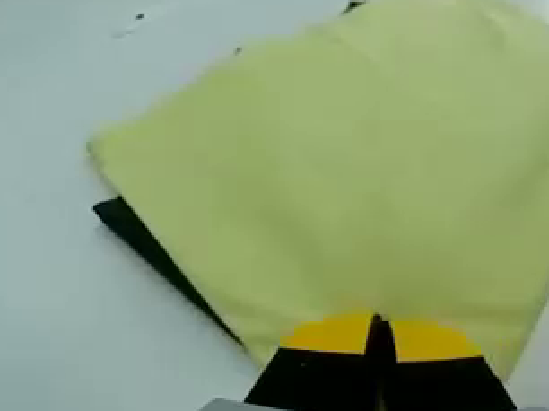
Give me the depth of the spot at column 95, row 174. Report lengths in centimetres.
About 18.1 centimetres from the camera.
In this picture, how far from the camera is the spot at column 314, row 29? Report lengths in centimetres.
The depth is 25.4 centimetres.
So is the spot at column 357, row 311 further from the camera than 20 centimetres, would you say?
no
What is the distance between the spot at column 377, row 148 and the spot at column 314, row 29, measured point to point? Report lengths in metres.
I get 0.129 metres.
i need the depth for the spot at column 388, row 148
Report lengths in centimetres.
Estimated at 17.3 centimetres.
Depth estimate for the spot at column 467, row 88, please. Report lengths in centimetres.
About 20.0 centimetres.
